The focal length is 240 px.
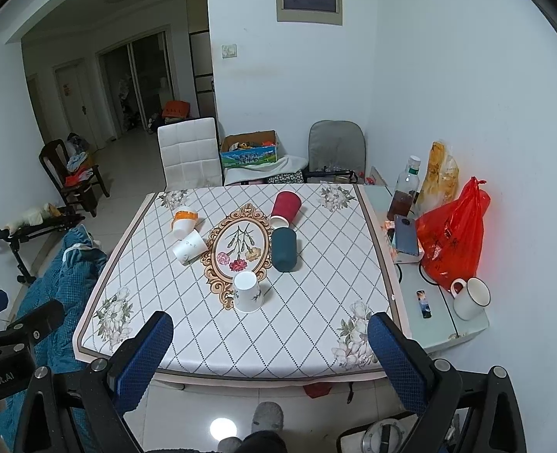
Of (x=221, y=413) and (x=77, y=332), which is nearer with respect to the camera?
(x=77, y=332)

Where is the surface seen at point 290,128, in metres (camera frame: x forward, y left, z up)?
(1.313, -0.071, 0.573)

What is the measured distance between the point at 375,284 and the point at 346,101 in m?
1.042

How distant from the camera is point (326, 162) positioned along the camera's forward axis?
139.6 centimetres

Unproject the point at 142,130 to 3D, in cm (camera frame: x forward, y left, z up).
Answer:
(365.4, 247.8, 184.2)

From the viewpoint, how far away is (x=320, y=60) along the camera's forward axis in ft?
3.385

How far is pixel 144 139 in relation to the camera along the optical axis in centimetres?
325.3

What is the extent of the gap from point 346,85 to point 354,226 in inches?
33.51

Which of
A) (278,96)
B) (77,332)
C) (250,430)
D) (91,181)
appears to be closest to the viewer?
(77,332)

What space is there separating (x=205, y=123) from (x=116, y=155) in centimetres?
269.1

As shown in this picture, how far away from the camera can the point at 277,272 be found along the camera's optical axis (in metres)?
0.660

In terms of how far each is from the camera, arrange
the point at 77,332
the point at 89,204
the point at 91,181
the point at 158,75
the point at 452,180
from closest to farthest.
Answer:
the point at 77,332 → the point at 452,180 → the point at 89,204 → the point at 91,181 → the point at 158,75

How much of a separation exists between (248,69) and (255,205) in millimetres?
784

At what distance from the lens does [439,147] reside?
645mm

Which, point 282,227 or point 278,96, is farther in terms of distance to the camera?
point 278,96

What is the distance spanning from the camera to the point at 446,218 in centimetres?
59.7

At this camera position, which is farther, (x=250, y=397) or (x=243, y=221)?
(x=250, y=397)

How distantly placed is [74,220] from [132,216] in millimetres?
839

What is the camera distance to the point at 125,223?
1.820 metres

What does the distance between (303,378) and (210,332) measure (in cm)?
24.9

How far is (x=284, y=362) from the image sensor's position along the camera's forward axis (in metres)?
0.472

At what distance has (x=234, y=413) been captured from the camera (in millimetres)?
923

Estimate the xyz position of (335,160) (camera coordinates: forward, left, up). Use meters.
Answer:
(1.389, -0.345, 0.403)
